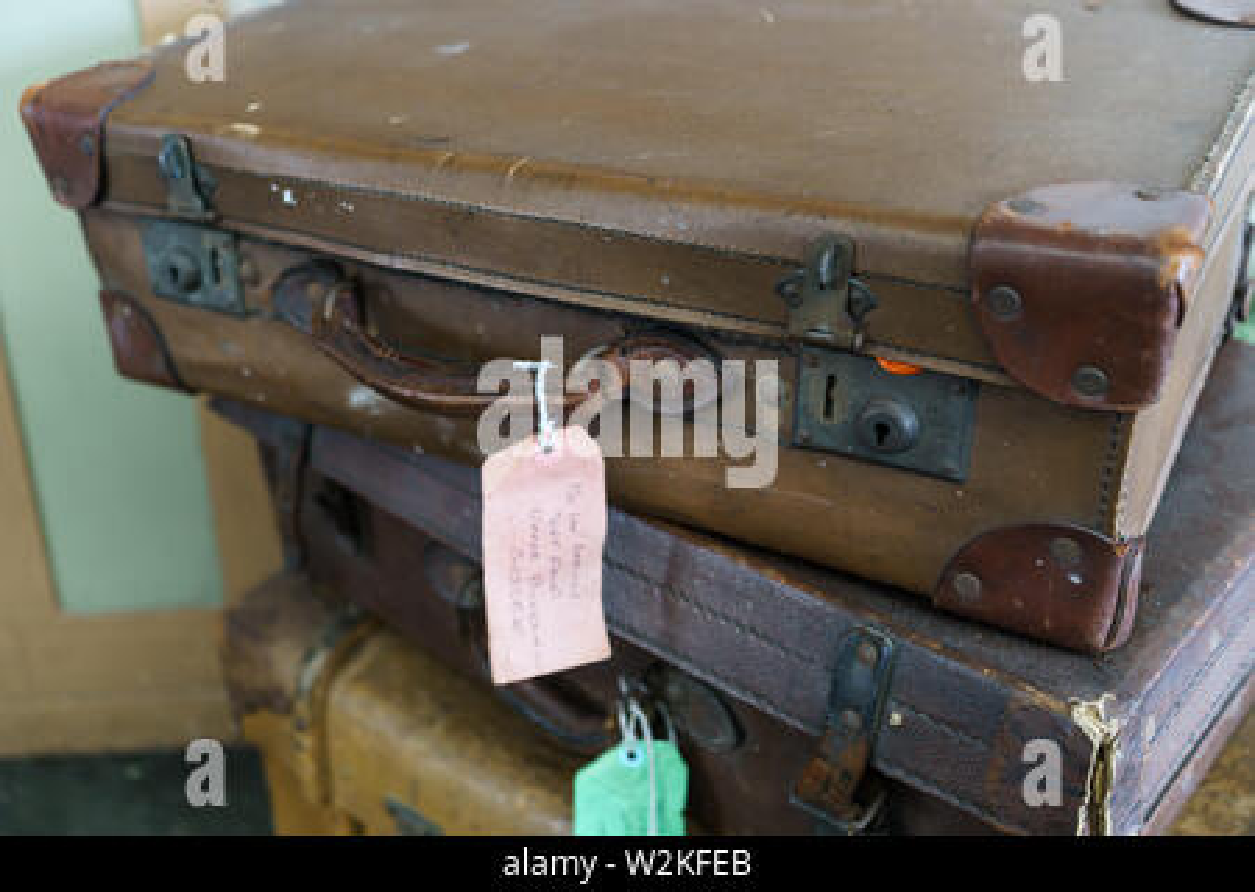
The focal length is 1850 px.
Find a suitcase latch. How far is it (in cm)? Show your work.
Pixel: (849, 737)
Edges: (832, 832), (868, 628)
Apparent size = √((868 - 832)² + (832 - 628)²) = 207 px
Physical size ≈ 8.0 cm
Depth = focal length · physical size / apparent size = 1850 · 8.0 / 207 = 71.5 cm
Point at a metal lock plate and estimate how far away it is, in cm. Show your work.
Pixel: (885, 413)
Edges: (799, 391), (971, 436)
Apparent size = √((971 - 799)² + (436 - 391)²) = 178 px
Physical size ≈ 6.7 cm
Depth = focal length · physical size / apparent size = 1850 · 6.7 / 178 = 69.6 cm
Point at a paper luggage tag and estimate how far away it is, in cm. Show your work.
Pixel: (545, 556)
Edges: (539, 673), (550, 433)
Apparent size = √((550 - 539)² + (673 - 433)²) = 240 px
Physical size ≈ 9.4 cm
Depth = focal length · physical size / apparent size = 1850 · 9.4 / 240 = 72.5 cm
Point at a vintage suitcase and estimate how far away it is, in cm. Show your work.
Pixel: (380, 728)
Edges: (224, 645), (567, 829)
Apparent size = √((567 - 224)² + (829 - 645)²) = 389 px
Physical size ≈ 19.7 cm
Depth = focal length · physical size / apparent size = 1850 · 19.7 / 389 = 93.7 cm
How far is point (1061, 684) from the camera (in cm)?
67.7
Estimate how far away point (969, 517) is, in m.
0.692
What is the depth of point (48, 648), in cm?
125.7
